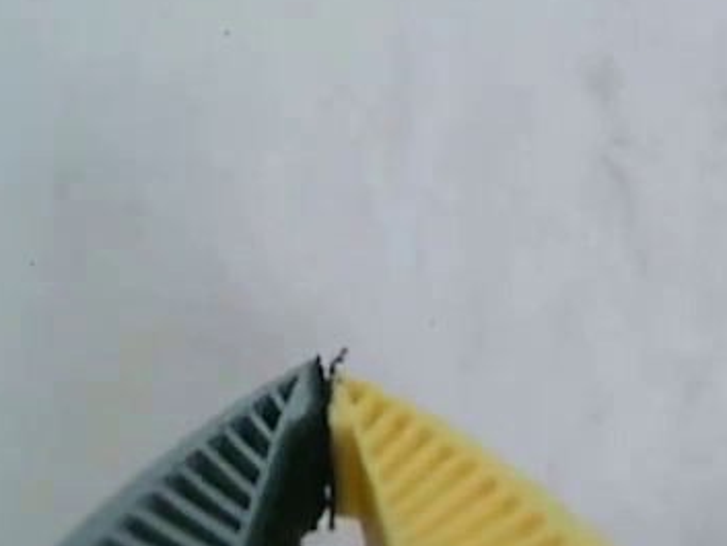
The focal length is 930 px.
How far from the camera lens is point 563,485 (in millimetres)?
168

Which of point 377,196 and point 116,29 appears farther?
point 116,29

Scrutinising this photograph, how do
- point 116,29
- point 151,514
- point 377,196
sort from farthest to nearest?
point 116,29, point 377,196, point 151,514

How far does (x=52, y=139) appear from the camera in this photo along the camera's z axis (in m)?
0.231

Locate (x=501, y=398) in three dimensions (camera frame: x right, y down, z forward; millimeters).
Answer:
(26, 24, 176)

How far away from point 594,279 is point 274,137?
0.080 meters

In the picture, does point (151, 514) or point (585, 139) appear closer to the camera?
point (151, 514)

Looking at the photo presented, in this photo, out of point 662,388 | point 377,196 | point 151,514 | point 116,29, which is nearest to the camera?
point 151,514

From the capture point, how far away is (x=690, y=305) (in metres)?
0.171

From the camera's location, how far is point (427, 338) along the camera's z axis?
18.4 centimetres

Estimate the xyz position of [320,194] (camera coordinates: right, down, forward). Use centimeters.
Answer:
(-0.9, -1.7, 20.3)

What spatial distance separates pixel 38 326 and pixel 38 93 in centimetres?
6.4

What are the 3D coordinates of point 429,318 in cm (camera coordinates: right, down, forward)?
(1.3, 0.9, 18.6)

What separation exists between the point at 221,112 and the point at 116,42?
0.040 m

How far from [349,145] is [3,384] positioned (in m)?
0.093

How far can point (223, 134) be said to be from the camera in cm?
21.6

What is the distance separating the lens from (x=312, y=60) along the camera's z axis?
8.49 inches

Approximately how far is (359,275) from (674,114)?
0.072 m

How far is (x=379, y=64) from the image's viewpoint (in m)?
0.210

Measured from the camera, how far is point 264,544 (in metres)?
0.099

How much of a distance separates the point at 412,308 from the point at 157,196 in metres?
0.069

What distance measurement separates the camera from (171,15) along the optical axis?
0.233m

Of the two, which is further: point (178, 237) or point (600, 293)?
point (178, 237)
